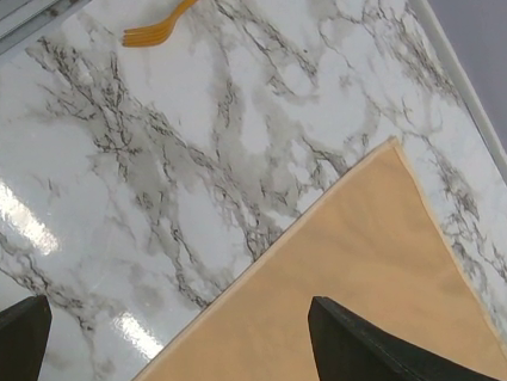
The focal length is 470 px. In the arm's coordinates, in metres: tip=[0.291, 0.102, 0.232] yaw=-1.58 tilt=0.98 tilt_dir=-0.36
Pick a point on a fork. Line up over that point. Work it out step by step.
Fork: pixel (150, 35)
Where the gripper would land: (53, 281)
Error right in the image ≈ 0.072 m
Error up in the image ≈ 0.195 m
Image right, in the arm's axes = (cos(yaw), sin(yaw)) = (cos(-1.58), sin(-1.58)) = (-0.009, -1.000)
Image up, in the arm's axes = (-sin(yaw), cos(yaw)) = (1.000, -0.009)
Move = error right * image right + error up * image up = 0.072 * (-0.009, -1.000) + 0.195 * (1.000, -0.009) = (0.194, -0.074) m
New position = tip + move = (0.291, 0.102) + (0.194, -0.074) = (0.485, 0.028) m
Length of the move = sqrt(0.194^2 + (-0.074)^2) = 0.208 m
Lined up to begin with (within 0.02 m)? 0.208 >= 0.02, so no
